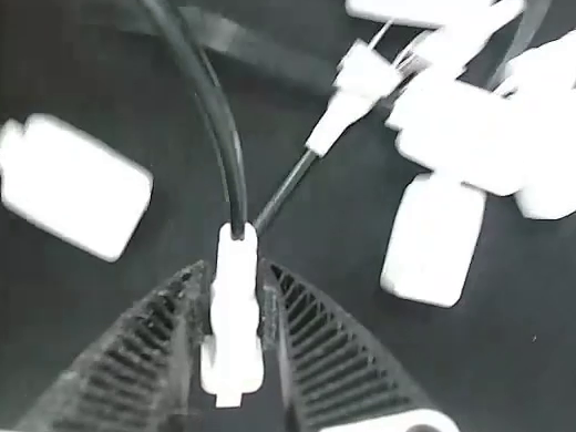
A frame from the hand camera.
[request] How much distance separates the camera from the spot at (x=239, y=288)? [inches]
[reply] The spot at (x=239, y=288) lies at roughly 4.8 in from the camera.
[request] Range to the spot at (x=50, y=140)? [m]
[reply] From the lens, the spot at (x=50, y=140) is about 0.189 m away.
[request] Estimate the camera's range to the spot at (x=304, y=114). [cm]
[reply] From the viewpoint of this photo, the spot at (x=304, y=114) is 21.5 cm away.
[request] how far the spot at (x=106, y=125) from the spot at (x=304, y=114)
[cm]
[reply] Going straight from the spot at (x=106, y=125) to the spot at (x=304, y=114) covers 8.2 cm.
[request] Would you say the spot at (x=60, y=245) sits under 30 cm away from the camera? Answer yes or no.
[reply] Yes
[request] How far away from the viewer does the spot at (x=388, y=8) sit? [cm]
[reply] The distance between the lens and the spot at (x=388, y=8) is 20.6 cm.
